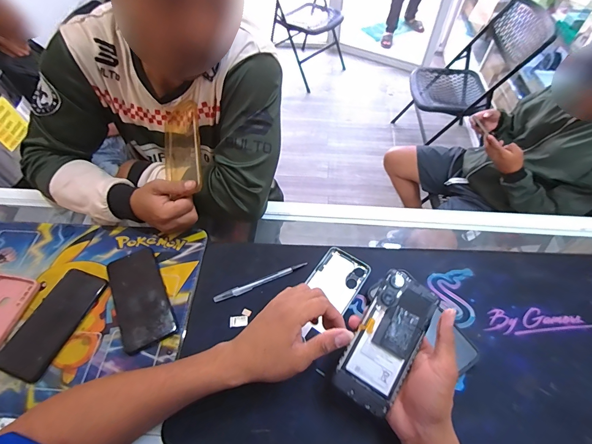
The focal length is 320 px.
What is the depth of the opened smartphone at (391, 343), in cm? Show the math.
Edge pixels: (418, 283), (355, 402)
Real size across the view ≈ 16.5 cm
Size in pixels = √((418 − 355)² + (402 − 283)²) = 135 px
Depth = focal length × real size / size in pixels = 320 × 16.5 / 135 = 39.1 cm
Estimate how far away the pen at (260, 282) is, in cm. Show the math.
Edge pixels: (212, 300), (307, 264)
Real size across the view ≈ 16.5 cm
Size in pixels = √((307 − 212)² + (300 − 264)²) = 102 px
Depth = focal length × real size / size in pixels = 320 × 16.5 / 102 = 51.8 cm
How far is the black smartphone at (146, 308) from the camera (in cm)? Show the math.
Edge pixels: (124, 256), (153, 344)
Real size across the view ≈ 14.6 cm
Size in pixels = √((153 − 124)² + (344 − 256)²) = 93 px
Depth = focal length × real size / size in pixels = 320 × 14.6 / 93 = 50.2 cm
